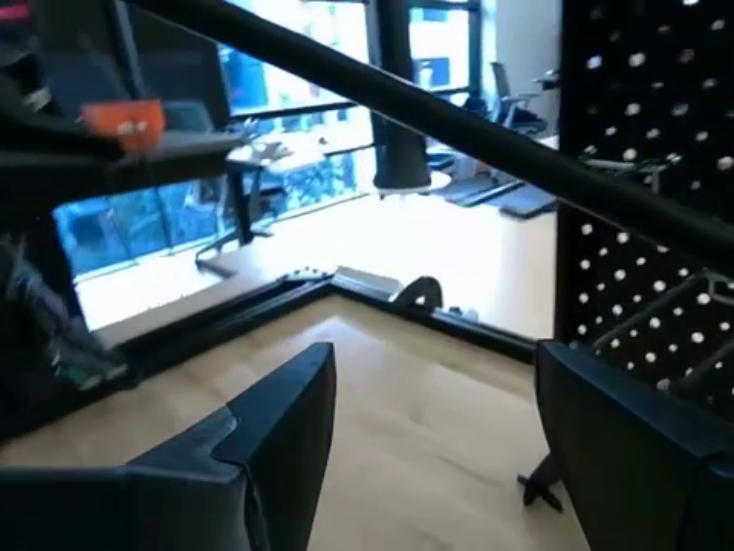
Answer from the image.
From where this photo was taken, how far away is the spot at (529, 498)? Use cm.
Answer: About 34.6 cm.
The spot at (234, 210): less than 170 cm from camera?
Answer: No.
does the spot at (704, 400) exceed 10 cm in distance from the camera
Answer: Yes.
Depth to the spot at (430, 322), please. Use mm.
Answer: 598 mm, roughly.
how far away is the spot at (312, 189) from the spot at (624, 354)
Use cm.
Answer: I'd say 318.1 cm.
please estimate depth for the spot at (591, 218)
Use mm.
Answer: Its depth is about 305 mm.
